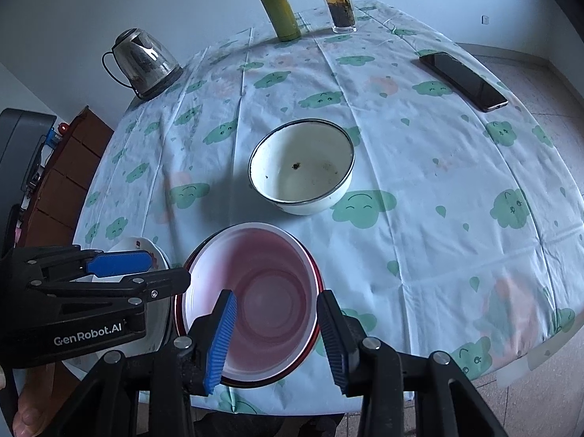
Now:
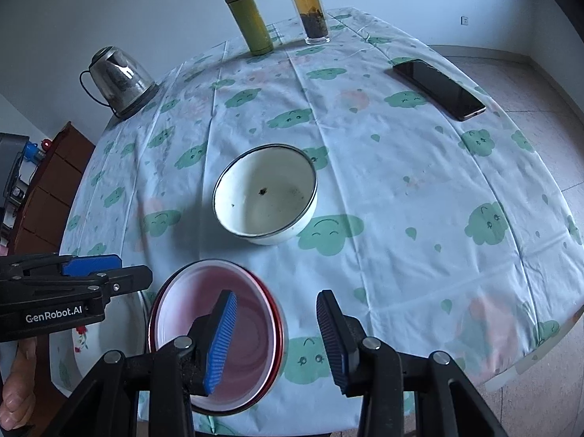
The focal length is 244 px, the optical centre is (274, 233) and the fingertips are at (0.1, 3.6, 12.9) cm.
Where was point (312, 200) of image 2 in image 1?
[350, 172]
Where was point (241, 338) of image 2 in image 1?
[273, 307]
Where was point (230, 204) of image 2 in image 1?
[264, 175]
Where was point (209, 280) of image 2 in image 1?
[245, 244]
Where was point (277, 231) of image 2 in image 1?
[315, 199]
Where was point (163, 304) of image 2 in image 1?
[192, 274]
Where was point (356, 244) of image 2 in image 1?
[389, 219]
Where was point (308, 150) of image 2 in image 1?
[342, 127]
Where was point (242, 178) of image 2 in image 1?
[277, 150]
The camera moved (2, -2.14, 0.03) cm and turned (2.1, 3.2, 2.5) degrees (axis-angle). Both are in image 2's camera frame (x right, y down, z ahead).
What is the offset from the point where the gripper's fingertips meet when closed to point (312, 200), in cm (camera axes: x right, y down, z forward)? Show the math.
Same point in image 1: (350, 172)
Lens distortion: too large to triangulate
Depth ≈ 20.1 cm
Right of the camera = (x - centre x) * depth / focal length = (312 - 274) * 20.1 / 244 = 3.1 cm
Down from the camera = (y - centre y) * depth / focal length = (200 - 233) * 20.1 / 244 = -2.7 cm
From the fingertips = (right, down, depth) - fingertips = (3.1, -2.7, 20.1) - (0.1, 3.6, 12.9) = (3.0, -6.3, 7.2) cm
Between the fingers? no
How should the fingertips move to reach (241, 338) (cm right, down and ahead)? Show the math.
Same point in image 1: (273, 307)
Lens distortion: too large to triangulate
Depth ≈ 20.3 cm
Right of the camera ≈ -3.0 cm
Down from the camera ≈ 9.4 cm
From the fingertips = (right, down, depth) - fingertips = (-3.0, 9.4, 20.3) - (0.1, 3.6, 12.9) = (-3.1, 5.8, 7.4) cm
Between the fingers? no
